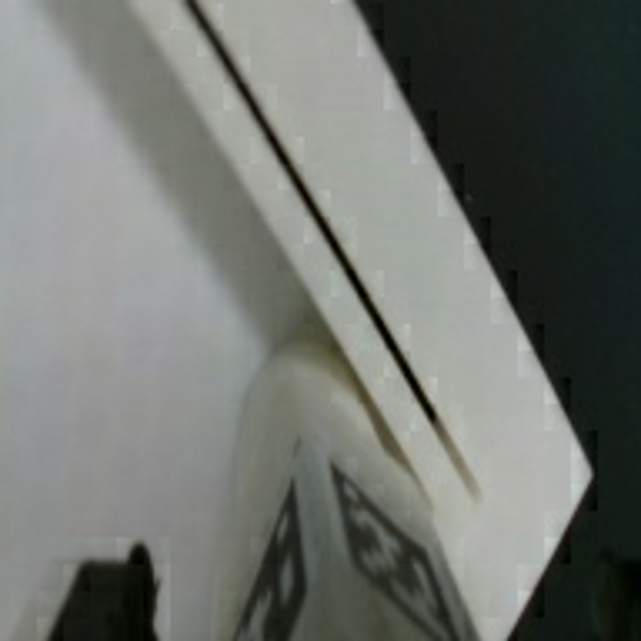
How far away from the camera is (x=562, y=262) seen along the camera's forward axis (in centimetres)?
14.5

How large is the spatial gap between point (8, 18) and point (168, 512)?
7.2 cm

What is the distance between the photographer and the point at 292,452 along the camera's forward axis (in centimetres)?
9.2

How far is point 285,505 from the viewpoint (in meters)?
0.085

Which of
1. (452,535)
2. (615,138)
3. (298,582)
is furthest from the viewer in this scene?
(615,138)

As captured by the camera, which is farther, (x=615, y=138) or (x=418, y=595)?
(x=615, y=138)

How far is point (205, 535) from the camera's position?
5.36 inches

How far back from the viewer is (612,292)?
0.486 ft

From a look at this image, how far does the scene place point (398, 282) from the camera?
109mm

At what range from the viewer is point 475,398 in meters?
0.115

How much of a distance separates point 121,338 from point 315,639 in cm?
8.2

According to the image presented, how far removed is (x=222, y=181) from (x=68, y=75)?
35mm

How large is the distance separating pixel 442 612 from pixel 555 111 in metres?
0.094

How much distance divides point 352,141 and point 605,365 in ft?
0.306

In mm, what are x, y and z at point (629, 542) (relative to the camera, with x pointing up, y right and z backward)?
(-38, 94, -159)

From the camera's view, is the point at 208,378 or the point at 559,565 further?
the point at 559,565

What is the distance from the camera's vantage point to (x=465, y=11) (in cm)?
13.3

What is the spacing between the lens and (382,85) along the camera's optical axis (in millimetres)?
103

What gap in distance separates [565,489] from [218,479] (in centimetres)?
8.4

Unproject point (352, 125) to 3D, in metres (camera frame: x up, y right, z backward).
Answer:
(0.022, 0.006, -0.104)

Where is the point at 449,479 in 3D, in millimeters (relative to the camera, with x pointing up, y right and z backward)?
(-20, 28, -116)

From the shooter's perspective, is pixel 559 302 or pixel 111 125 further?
pixel 559 302

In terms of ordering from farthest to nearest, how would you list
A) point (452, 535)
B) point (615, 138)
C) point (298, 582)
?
point (615, 138), point (452, 535), point (298, 582)
